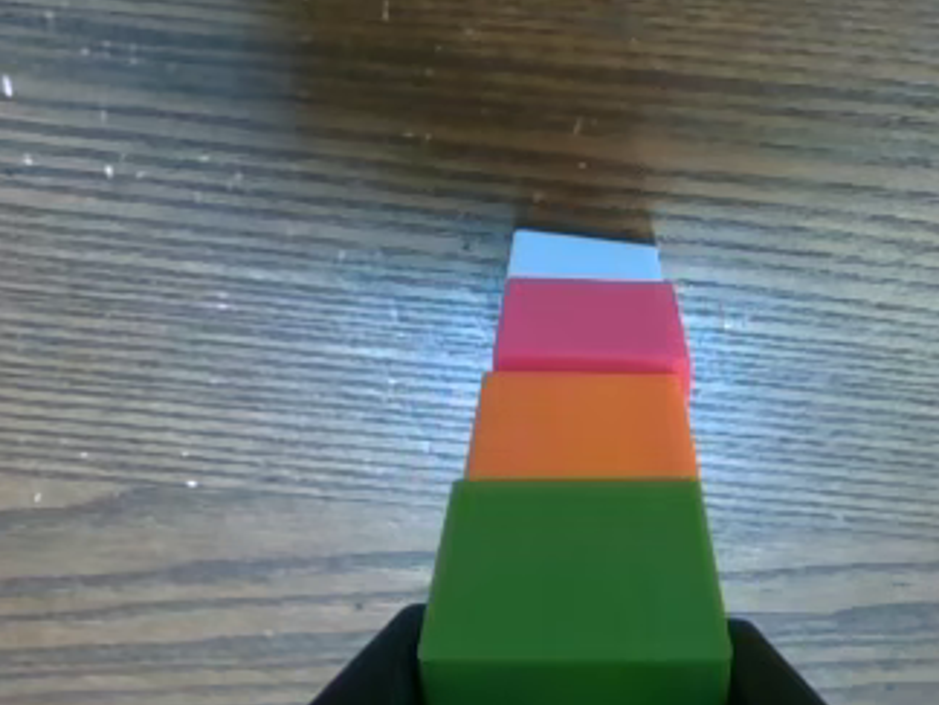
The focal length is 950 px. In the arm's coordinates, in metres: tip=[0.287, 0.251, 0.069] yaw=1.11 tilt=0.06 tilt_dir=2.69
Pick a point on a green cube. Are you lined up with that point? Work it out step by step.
Green cube: pixel (575, 593)
Going straight down, the gripper lands at: (572, 655)
Gap right in the picture ≈ 0.000 m
Gap up in the picture ≈ 0.018 m
Picture right, in the arm's axes = (cos(yaw), sin(yaw)) = (cos(1.11), sin(1.11)) = (0.445, 0.896)
Picture up, in the arm's axes = (-sin(yaw), cos(yaw)) = (-0.896, 0.445)
Move = gap right · picture right + gap up · picture up = 0.000 · (0.445, 0.896) + 0.018 · (-0.896, 0.445) = (-0.016, 0.008) m
Goal = tip + move = (0.287, 0.251) + (-0.016, 0.008) = (0.271, 0.259) m
Distance to move = √((-0.016)² + 0.008²) = 0.018 m
Lined up (within 0.02 m)? 0.018 < 0.02, so yes
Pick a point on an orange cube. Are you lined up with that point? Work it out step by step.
Orange cube: pixel (581, 425)
Going straight down, the gripper lands at: (572, 655)
Gap right in the picture ≈ 0.001 m
Gap up in the picture ≈ 0.019 m
Picture right, in the arm's axes = (cos(yaw), sin(yaw)) = (cos(1.11), sin(1.11)) = (0.445, 0.896)
Picture up, in the arm's axes = (-sin(yaw), cos(yaw)) = (-0.896, 0.445)
Move = gap right · picture right + gap up · picture up = 0.001 · (0.445, 0.896) + 0.019 · (-0.896, 0.445) = (-0.017, 0.009) m
Goal = tip + move = (0.287, 0.251) + (-0.017, 0.009) = (0.270, 0.260) m
Distance to move = √((-0.017)² + 0.009²) = 0.019 m
Lined up (within 0.02 m)? 0.019 < 0.02, so yes
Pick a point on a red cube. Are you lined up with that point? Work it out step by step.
Red cube: pixel (589, 329)
Going straight down, the gripper lands at: (572, 655)
Gap right in the picture ≈ 0.001 m
Gap up in the picture ≈ 0.021 m
Picture right, in the arm's axes = (cos(yaw), sin(yaw)) = (cos(1.11), sin(1.11)) = (0.445, 0.896)
Picture up, in the arm's axes = (-sin(yaw), cos(yaw)) = (-0.896, 0.445)
Move = gap right · picture right + gap up · picture up = 0.001 · (0.445, 0.896) + 0.021 · (-0.896, 0.445) = (-0.018, 0.010) m
Goal = tip + move = (0.287, 0.251) + (-0.018, 0.010) = (0.269, 0.261) m
Distance to move = √((-0.018)² + 0.010²) = 0.021 m
Lined up (within 0.02 m)? 0.021 ≥ 0.02, so no
